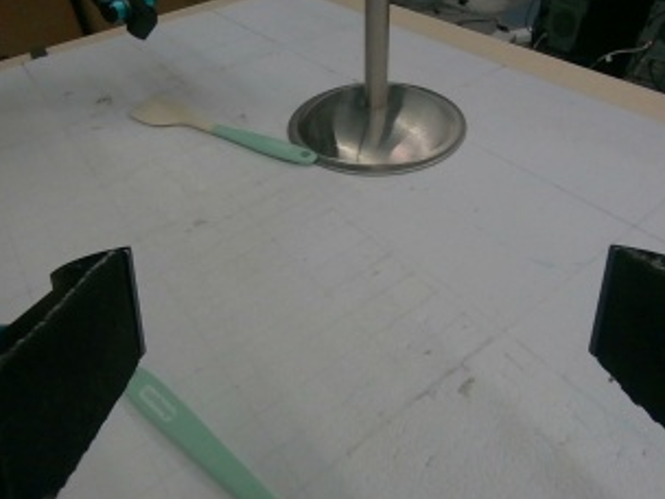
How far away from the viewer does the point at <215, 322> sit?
26.0 centimeters
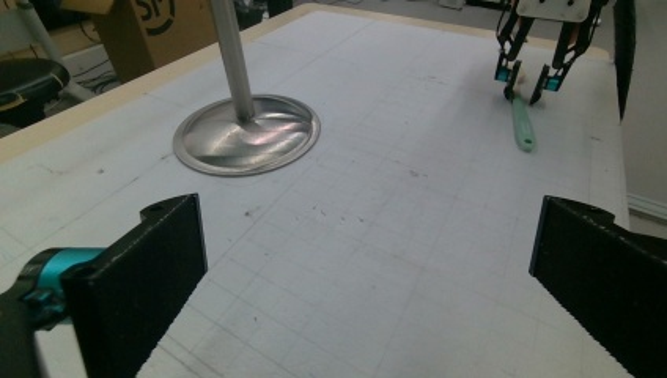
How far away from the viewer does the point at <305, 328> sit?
20.0 centimeters
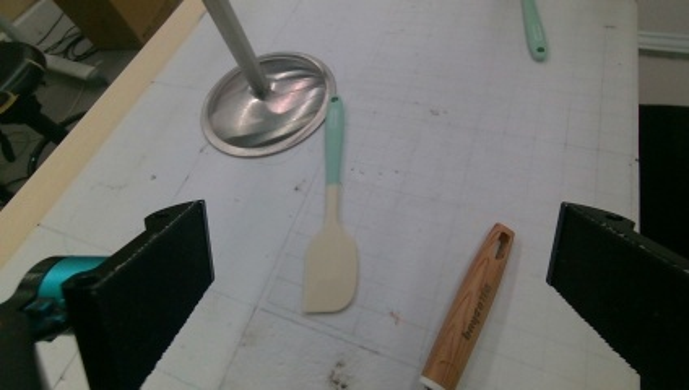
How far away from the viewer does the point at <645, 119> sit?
34.4 centimeters
